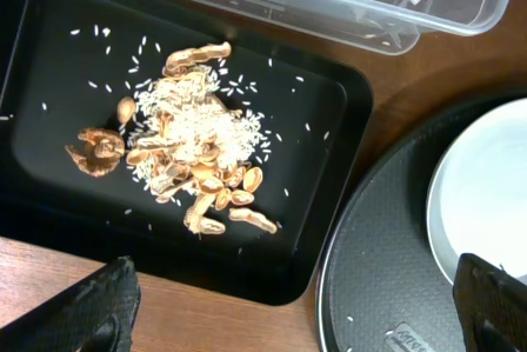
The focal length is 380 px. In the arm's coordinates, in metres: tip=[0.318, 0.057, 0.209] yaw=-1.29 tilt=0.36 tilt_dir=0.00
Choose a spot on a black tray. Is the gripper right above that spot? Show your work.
Black tray: at (7, 187)
Where the gripper would land: (270, 152)
Gap right in the picture: about -0.202 m
Gap up in the picture: about -0.026 m
Picture right, in the arm's axes = (cos(yaw), sin(yaw)) = (cos(-1.29), sin(-1.29)) = (0.277, -0.961)
Picture up, in the arm's axes = (-sin(yaw), cos(yaw)) = (0.961, 0.277)
Move = gap right * picture right + gap up * picture up = -0.202 * (0.277, -0.961) + (-0.026) * (0.961, 0.277) = (-0.081, 0.187) m
New position = tip + move = (0.318, 0.057) + (-0.081, 0.187) = (0.237, 0.244) m
Length of the move = sqrt((-0.081)^2 + 0.187^2) = 0.204 m
Lined up (within 0.02 m)? 0.204 >= 0.02, so no
